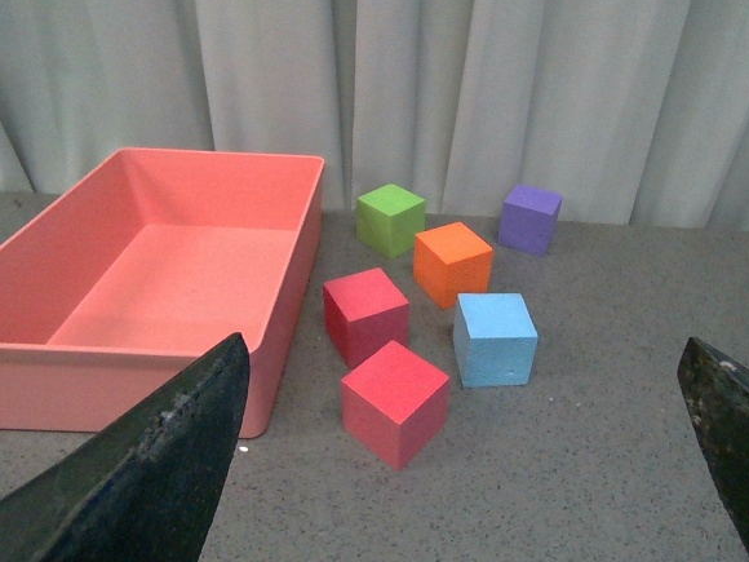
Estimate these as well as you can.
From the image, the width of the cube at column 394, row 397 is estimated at 8.0 centimeters.
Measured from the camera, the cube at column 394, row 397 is 37.4 centimeters away.
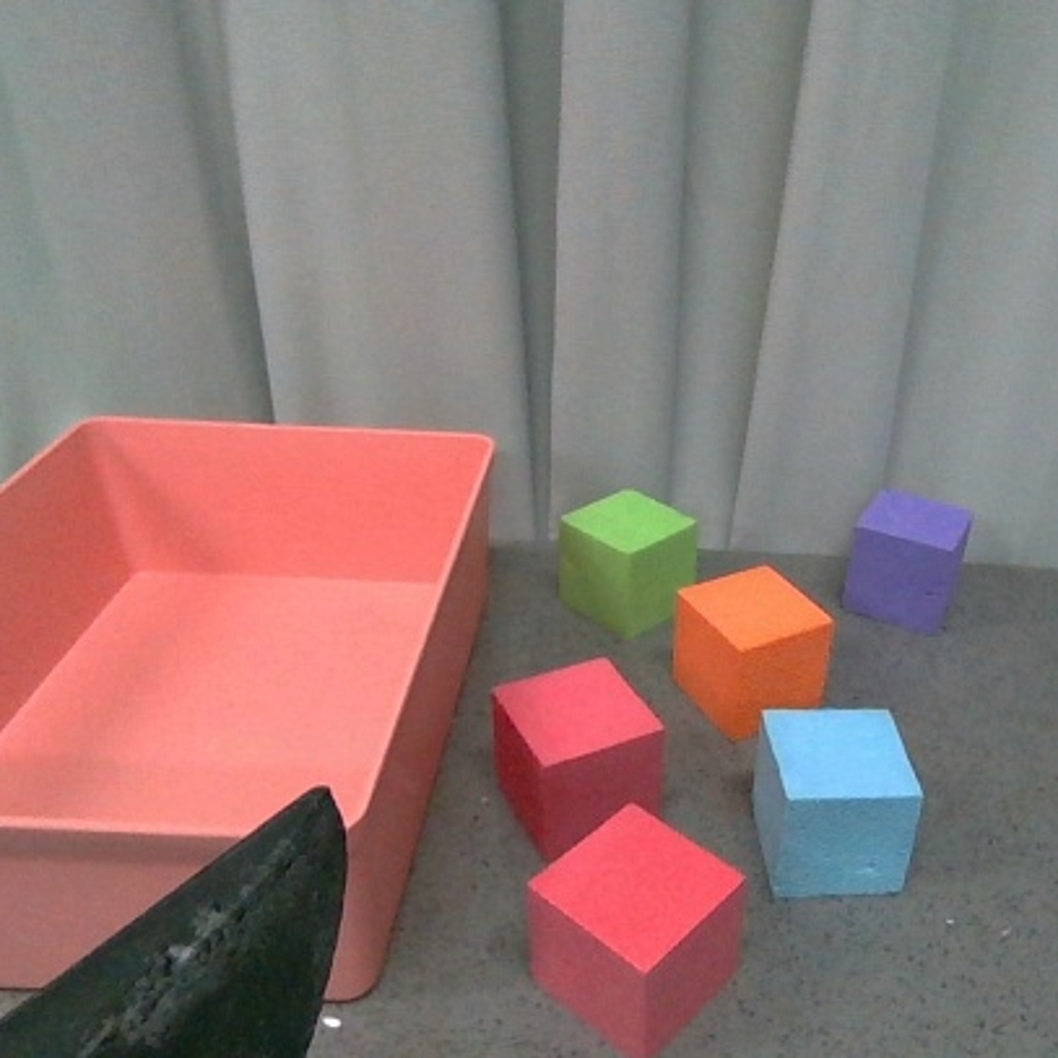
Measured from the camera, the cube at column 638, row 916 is 37.5 centimeters away.
